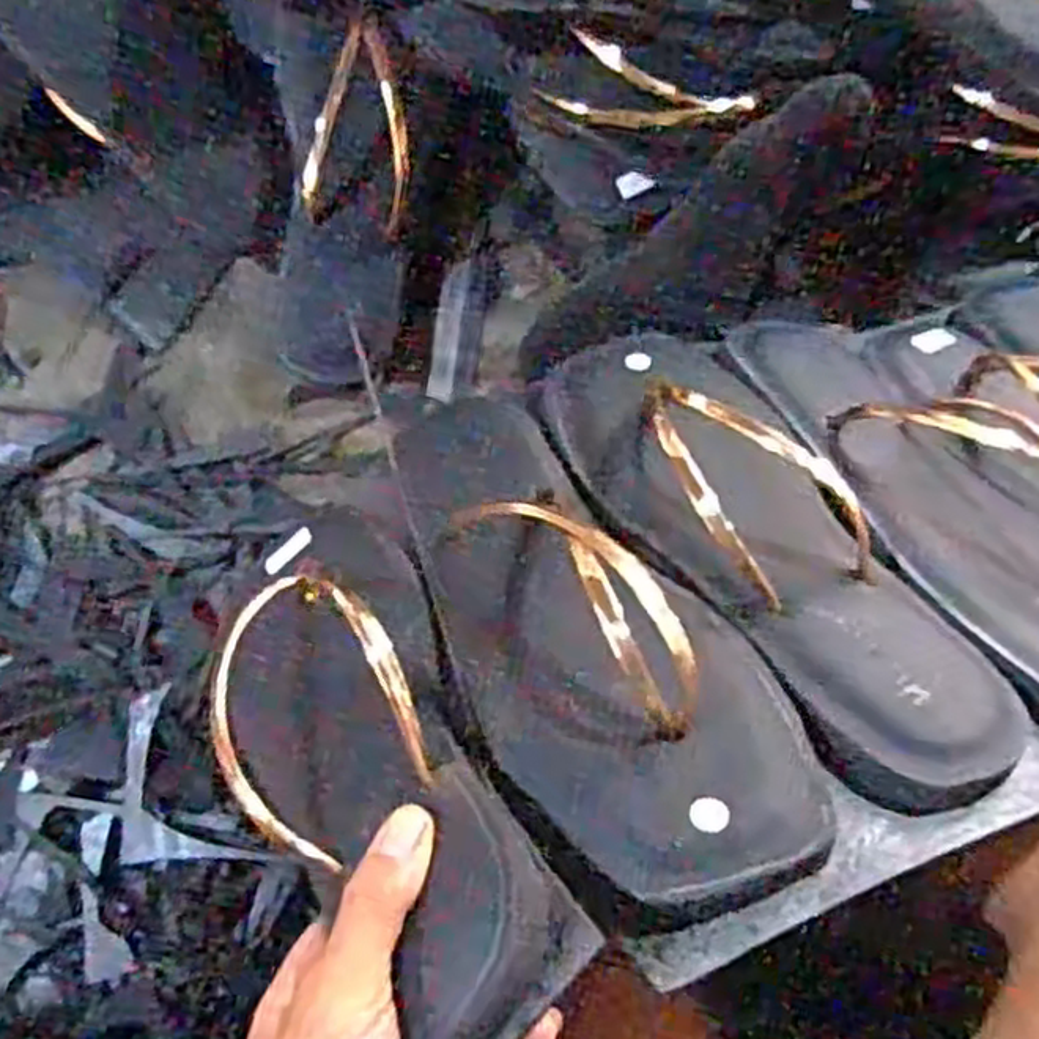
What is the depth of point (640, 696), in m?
0.389
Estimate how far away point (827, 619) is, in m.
0.399
